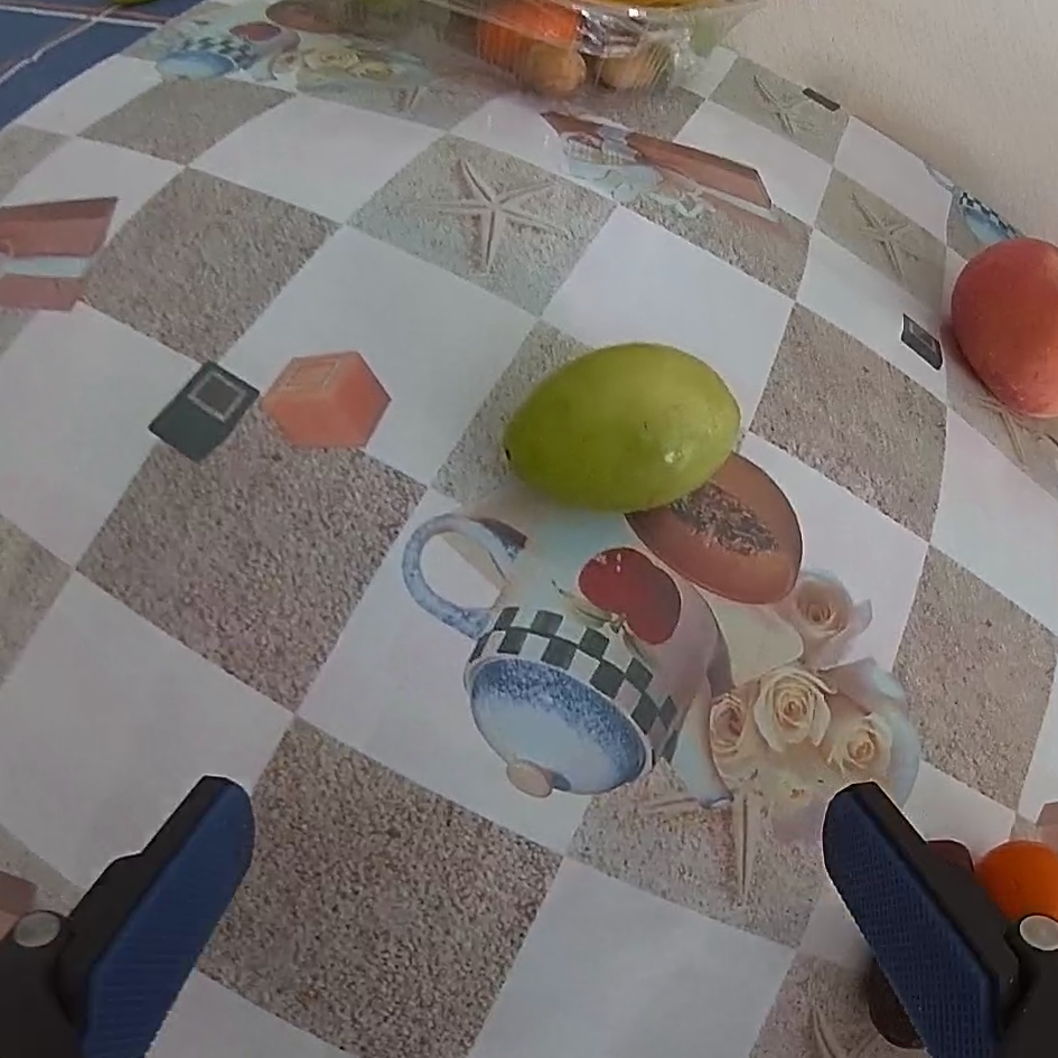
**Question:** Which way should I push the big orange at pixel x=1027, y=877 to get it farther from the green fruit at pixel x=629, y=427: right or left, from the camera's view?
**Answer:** right

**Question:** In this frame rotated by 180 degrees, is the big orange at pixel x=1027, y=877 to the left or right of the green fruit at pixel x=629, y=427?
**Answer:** left

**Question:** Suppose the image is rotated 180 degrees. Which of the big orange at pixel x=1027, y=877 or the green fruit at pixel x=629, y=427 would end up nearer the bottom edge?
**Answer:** the green fruit

